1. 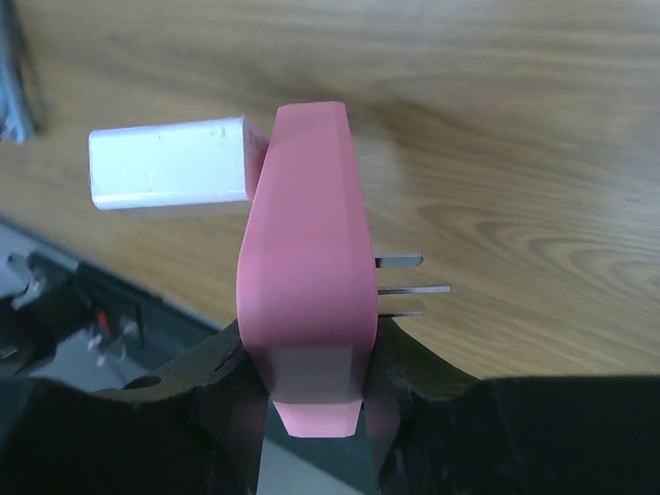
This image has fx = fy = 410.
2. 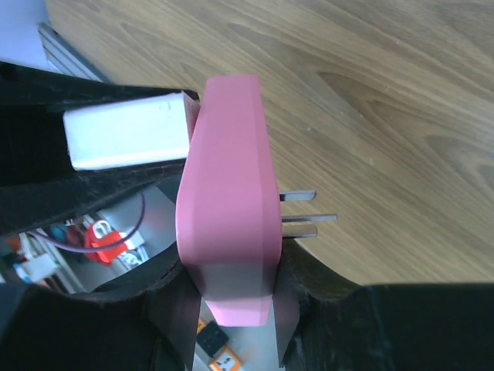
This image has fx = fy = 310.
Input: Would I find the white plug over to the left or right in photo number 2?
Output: left
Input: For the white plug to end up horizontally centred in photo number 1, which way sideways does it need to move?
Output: right
